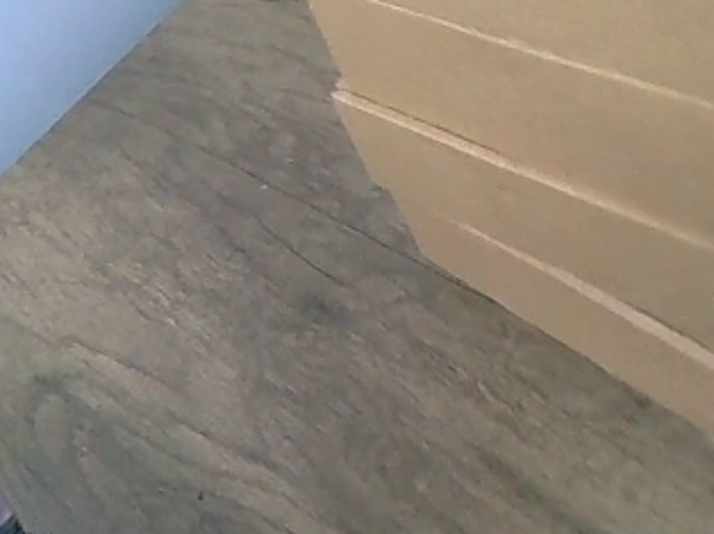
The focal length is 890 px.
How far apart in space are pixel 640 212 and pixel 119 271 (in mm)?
365

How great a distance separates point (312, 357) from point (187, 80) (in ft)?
0.954

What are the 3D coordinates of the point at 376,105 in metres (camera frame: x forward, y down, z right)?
(0.379, -0.067, 0.007)

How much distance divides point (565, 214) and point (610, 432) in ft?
0.374

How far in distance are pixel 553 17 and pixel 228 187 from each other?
13.89 inches

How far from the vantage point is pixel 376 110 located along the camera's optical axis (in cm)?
37.7

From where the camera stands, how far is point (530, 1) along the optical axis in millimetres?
259

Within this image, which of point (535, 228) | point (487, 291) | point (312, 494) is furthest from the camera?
point (487, 291)

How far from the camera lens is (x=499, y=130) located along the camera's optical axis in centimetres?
32.5

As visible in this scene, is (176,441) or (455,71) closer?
(455,71)

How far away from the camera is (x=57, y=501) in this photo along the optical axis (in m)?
0.475

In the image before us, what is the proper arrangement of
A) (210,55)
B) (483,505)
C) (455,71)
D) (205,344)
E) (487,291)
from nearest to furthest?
(455,71) → (483,505) → (487,291) → (205,344) → (210,55)

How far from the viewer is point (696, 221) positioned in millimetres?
284

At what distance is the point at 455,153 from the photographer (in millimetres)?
355

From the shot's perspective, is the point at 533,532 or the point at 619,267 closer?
the point at 619,267

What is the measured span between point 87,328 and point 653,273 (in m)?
0.356

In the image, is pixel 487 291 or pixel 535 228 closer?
pixel 535 228

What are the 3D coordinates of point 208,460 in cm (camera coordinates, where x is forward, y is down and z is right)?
(45.7, 10.2, -7.8)

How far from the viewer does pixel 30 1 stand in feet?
2.361

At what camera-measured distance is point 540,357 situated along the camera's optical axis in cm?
42.8

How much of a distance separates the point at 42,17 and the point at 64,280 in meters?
0.272

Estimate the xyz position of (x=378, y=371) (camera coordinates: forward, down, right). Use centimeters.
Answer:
(45.4, 5.4, 1.0)

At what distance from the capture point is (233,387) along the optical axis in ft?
1.574
